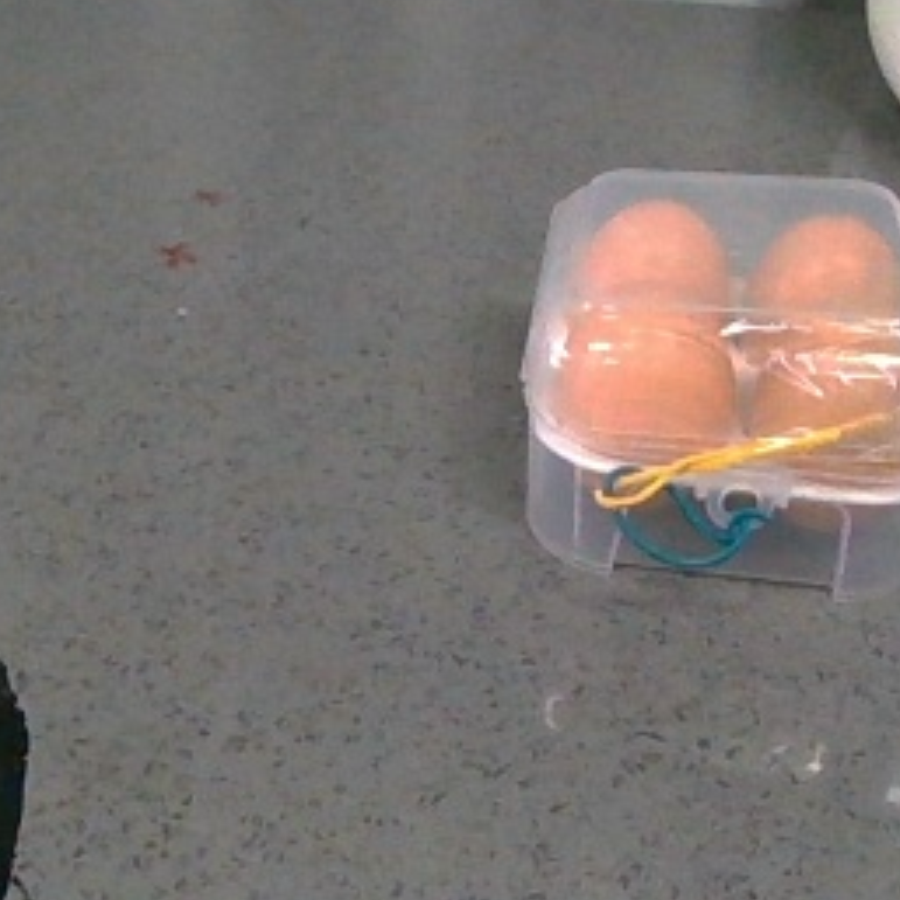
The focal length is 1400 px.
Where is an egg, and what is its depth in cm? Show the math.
Pixel: (653, 250)
Endpoints: (583, 252), (723, 252)
Span in the image = 723 − 583 = 140 px
True span ≈ 3.6 cm
Depth = focal length × true span ÷ span in the image = 1400 × 3.6 ÷ 140 = 36.0 cm
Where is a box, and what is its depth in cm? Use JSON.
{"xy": [747, 355], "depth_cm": 31.1}
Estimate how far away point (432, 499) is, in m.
0.355
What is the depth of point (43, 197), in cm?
49.8
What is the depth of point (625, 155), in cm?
55.8
